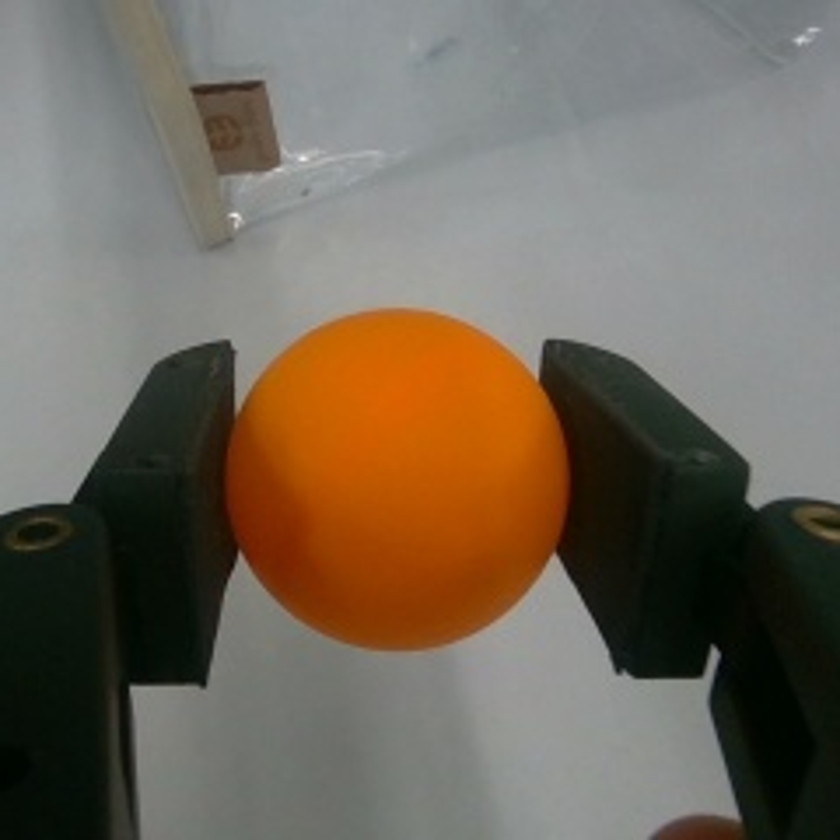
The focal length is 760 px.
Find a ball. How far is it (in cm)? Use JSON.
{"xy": [397, 505], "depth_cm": 8.5}
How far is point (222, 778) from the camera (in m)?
0.19
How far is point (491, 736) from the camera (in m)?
0.19
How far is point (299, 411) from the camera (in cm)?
9.0
